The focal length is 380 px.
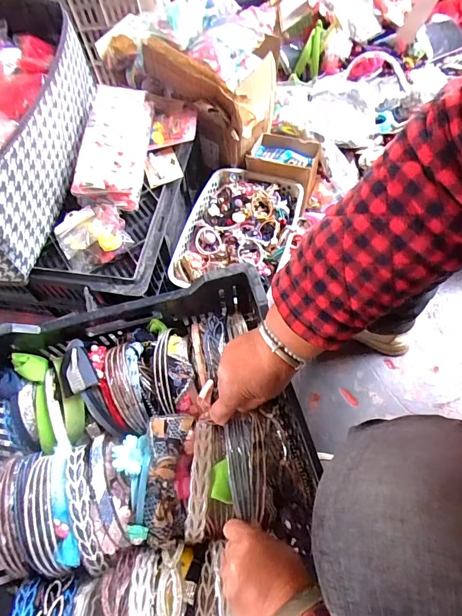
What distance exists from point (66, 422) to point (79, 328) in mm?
129

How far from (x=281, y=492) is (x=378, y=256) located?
0.330m

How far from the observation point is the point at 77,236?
1.906 feet

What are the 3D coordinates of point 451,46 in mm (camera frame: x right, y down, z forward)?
(608, -722, 1049)

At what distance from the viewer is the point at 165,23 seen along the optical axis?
661 mm

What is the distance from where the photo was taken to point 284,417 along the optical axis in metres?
0.508

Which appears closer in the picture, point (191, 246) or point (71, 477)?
point (71, 477)

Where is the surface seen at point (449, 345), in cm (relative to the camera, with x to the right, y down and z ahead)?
(39.8, 6.9, 69.4)

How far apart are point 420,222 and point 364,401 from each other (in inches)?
18.39

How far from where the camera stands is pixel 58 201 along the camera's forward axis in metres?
0.625

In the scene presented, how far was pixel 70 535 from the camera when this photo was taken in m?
0.425

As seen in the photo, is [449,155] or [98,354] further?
[98,354]

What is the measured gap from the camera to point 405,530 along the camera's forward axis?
186mm

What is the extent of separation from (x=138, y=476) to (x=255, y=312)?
0.857ft

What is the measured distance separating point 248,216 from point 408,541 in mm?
619

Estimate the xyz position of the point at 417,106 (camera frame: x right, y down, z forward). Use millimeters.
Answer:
(447, -484, 913)

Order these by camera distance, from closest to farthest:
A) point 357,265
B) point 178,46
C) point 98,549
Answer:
1. point 357,265
2. point 98,549
3. point 178,46

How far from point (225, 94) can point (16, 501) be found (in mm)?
684

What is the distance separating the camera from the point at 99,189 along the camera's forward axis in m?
0.574

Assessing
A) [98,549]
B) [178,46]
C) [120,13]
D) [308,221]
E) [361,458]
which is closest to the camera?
[361,458]

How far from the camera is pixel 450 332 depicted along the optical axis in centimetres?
70.1

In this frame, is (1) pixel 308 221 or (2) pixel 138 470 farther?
(1) pixel 308 221

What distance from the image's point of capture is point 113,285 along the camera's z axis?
586mm
